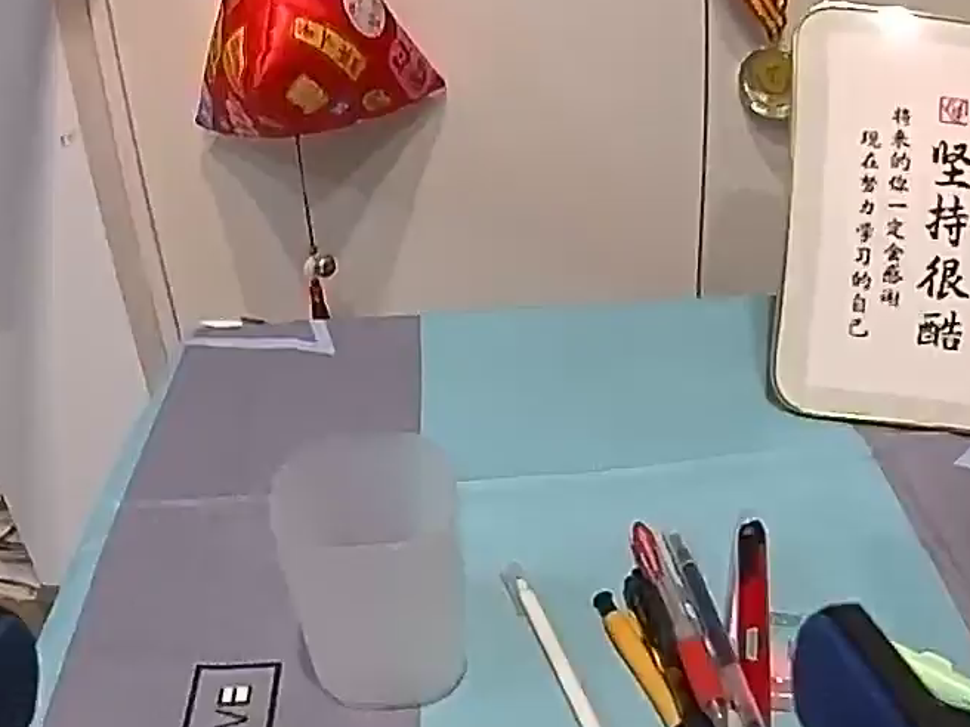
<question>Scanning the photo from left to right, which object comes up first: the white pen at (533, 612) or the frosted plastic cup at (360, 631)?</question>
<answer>The frosted plastic cup</answer>
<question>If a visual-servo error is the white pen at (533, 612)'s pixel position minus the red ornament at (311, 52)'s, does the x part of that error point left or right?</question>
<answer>Right</answer>
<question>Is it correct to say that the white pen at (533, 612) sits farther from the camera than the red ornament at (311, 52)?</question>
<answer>No</answer>
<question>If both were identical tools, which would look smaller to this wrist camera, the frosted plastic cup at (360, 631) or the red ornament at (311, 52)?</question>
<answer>The red ornament</answer>
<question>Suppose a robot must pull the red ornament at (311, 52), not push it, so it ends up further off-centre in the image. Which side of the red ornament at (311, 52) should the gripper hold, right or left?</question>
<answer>Left</answer>
